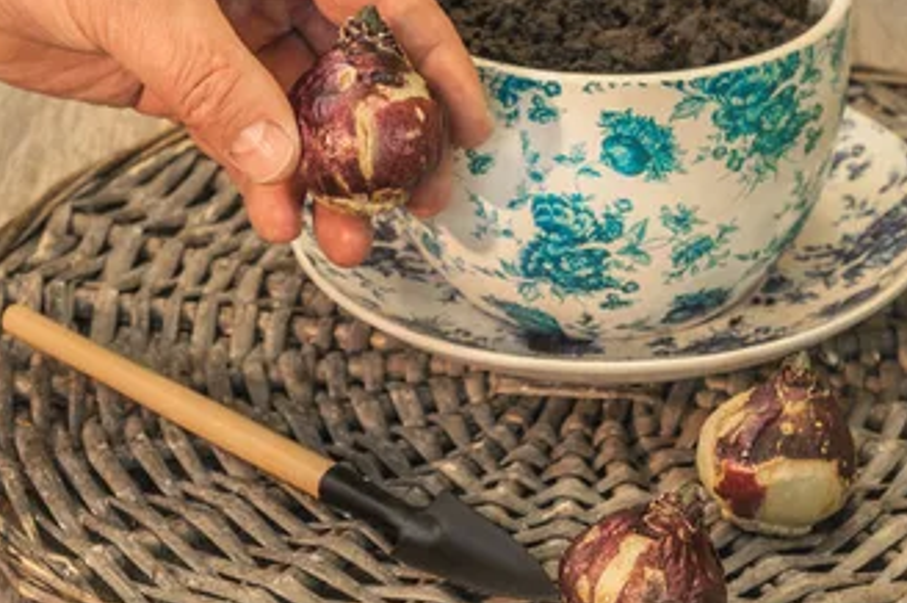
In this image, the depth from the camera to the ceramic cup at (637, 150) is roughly 97.0 cm.
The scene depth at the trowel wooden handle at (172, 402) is 98.4 cm.
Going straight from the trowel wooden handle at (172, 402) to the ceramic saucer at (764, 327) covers 18.6 cm.
